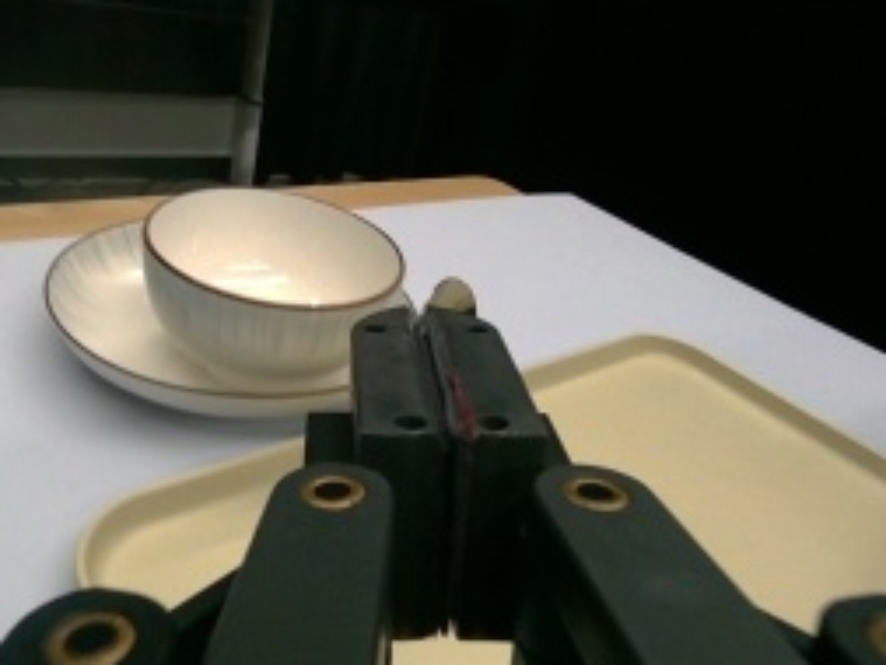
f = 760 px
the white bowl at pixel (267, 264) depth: 38.2 cm
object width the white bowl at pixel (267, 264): 10.9 cm
